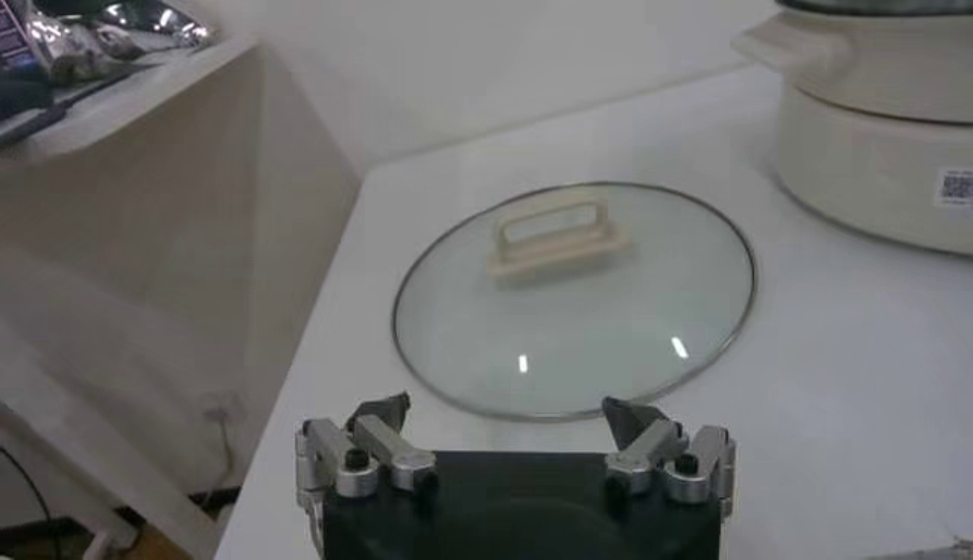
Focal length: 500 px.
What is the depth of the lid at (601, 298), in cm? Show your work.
Actual span ≈ 27.3 cm
Edges: (393, 319), (755, 283)
Span in pixels = sqrt((755 - 393)^2 + (319 - 283)^2) = 364 px
Distance = focal length * actual span / span in pixels = 500 * 27.3 / 364 = 37.5 cm
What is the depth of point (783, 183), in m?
0.422
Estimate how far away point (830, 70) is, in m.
0.302
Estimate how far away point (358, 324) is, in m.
0.427
